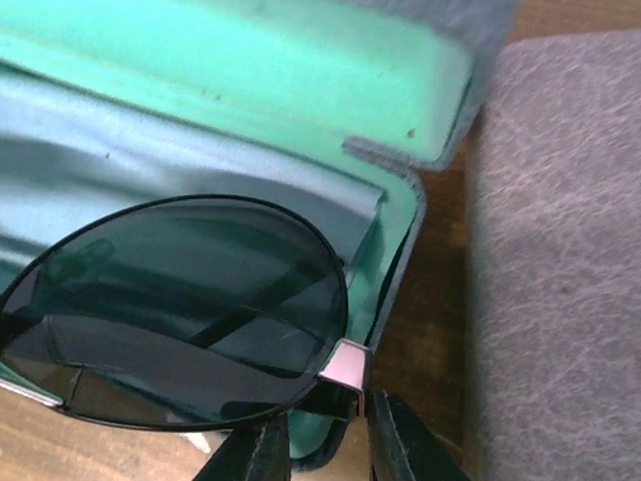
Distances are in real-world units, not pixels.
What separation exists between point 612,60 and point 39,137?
0.129 m

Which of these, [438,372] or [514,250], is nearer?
[514,250]

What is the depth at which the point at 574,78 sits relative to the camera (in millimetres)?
81

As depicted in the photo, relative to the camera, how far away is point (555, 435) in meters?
0.077

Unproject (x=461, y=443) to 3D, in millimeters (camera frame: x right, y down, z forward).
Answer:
(32, 46, 112)

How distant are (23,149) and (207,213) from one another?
59 mm

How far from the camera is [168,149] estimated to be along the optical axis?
0.394 feet

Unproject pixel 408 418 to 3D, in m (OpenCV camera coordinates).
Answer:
(0.014, 0.029, 0.079)

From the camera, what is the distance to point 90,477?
0.125 m

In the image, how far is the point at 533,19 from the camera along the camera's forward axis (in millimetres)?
117

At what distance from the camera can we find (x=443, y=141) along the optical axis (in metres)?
0.093

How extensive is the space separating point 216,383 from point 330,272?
1.28 inches

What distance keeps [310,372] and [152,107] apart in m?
0.070

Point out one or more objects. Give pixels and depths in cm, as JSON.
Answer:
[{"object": "dark-lensed sunglasses", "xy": [173, 301], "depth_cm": 9.7}]

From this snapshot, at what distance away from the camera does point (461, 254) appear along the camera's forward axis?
0.378ft

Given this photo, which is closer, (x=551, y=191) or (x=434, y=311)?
(x=551, y=191)

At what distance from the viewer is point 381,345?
0.116 meters
